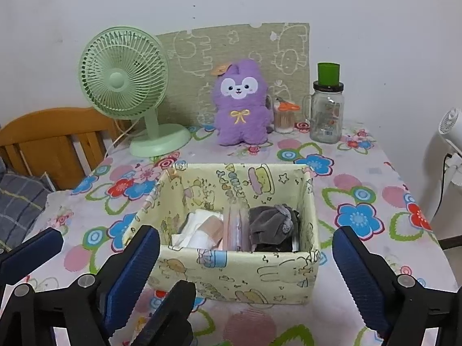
Input: On screen, is the grey cloth at (275,223) positioned down or up compared with the box at (230,277)?
A) down B) up
Output: B
Input: In the image, is the grey cloth at (275,223) down or up with respect to the purple plush?
A) up B) down
Output: B
Input: I'm curious, is the purple plush wider than 8 inches?
A) No B) Yes
Output: A
Input: To get to the purple plush, which way along the depth axis does the box at (230,277) move, closer to the camera or farther from it?
A) farther B) closer
Output: A
Input: Toward the grey cloth at (275,223): does the purple plush go closer to the camera or farther from the camera?
A) farther B) closer
Output: B
